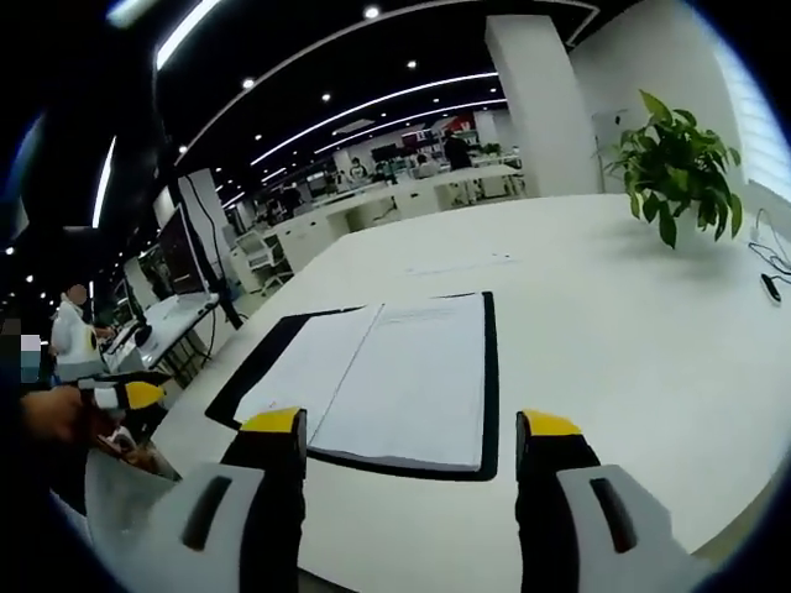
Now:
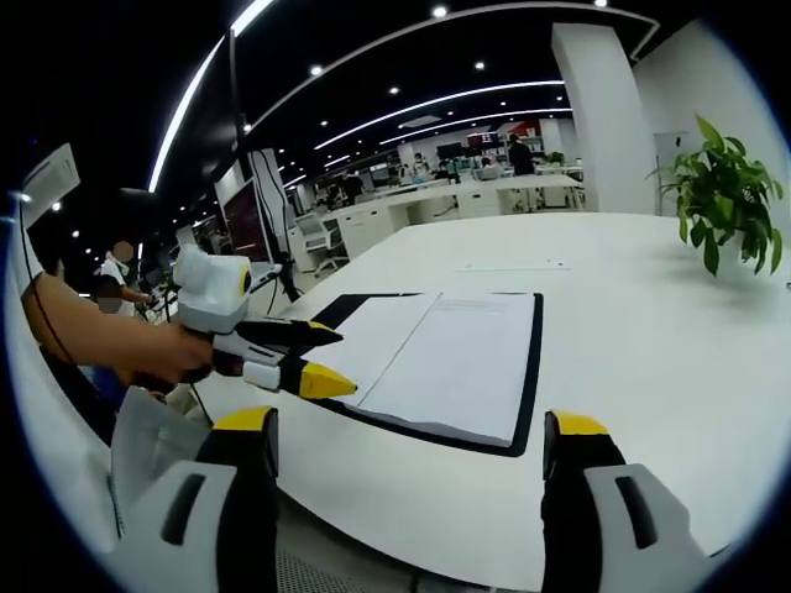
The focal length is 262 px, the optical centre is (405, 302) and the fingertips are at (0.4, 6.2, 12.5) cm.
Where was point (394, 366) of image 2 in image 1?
[342, 394]
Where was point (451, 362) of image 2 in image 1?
[402, 383]
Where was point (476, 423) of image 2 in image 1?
[439, 454]
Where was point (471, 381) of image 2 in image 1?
[426, 402]
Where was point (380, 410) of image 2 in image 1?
[332, 447]
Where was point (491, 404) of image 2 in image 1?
[451, 424]
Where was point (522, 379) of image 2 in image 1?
[481, 390]
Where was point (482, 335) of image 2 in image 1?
[431, 347]
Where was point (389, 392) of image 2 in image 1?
[340, 425]
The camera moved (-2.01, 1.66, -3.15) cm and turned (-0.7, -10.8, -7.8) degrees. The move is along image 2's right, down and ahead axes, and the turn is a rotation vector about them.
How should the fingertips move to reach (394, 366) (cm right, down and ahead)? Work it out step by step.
Same point in image 1: (342, 394)
Lens distortion: too large to triangulate
Estimated depth ≈ 35.9 cm
Right of the camera = (x − centre x) × depth / focal length = (394 − 405) × 35.9 / 262 = -1.5 cm
Down from the camera = (y − centre y) × depth / focal length = (366 − 302) × 35.9 / 262 = 8.8 cm
From the fingertips = (right, down, depth) − fingertips = (-1.5, 8.8, 35.9) − (0.4, 6.2, 12.5) = (-1.9, 2.6, 23.4) cm
If I closed now, would that point be between the fingertips? no
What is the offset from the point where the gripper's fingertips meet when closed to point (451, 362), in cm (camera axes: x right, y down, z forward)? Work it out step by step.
Same point in image 1: (402, 383)
Lens distortion: small
Corrected for the turn = (402, 383) rotated by (0.7, 10.8, 7.8) degrees = (441, 383)
Parallax in y = 383 − 362 = 21 px
Pixels from centre = 383 − 302 = 81 px
Depth = (focal length × move down − pixels from centre × move ahead) / parallax = (262 × 1.66 − 81 × (-3.15)) / 21 = (434.92 − (-255.15)) / 21 = 690.07 / 21 = 32.9 cm
Right of the camera ≈ 5.9 cm
Down from the camera ≈ 7.8 cm
From the fingertips = (right, down, depth) − fingertips = (5.9, 7.8, 32.9) − (0.4, 6.2, 12.5) = (5.5, 1.6, 20.4) cm
If I closed now, would that point be between the fingertips? no
